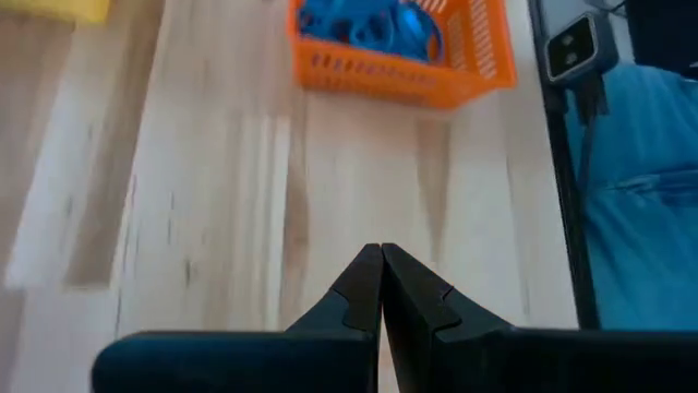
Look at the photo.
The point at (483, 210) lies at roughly 26.7cm from the camera.
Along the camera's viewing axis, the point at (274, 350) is 3.5cm out.
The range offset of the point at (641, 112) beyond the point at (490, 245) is 20.2cm.
